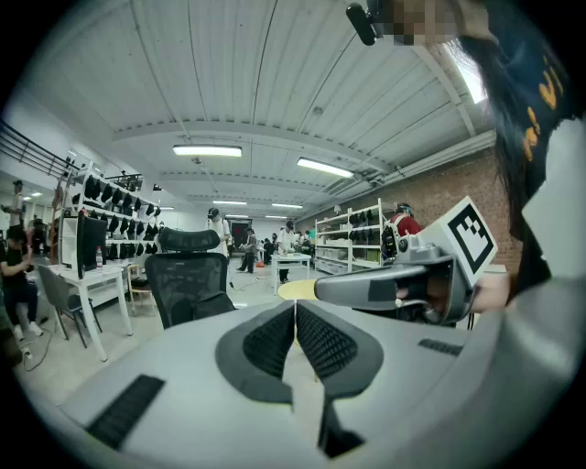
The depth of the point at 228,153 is 1.943 metres.
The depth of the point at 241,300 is 2.349 metres.
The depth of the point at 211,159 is 2.637 metres.
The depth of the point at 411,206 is 2.371 metres.
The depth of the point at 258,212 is 5.355 metres.
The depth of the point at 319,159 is 2.754 metres.
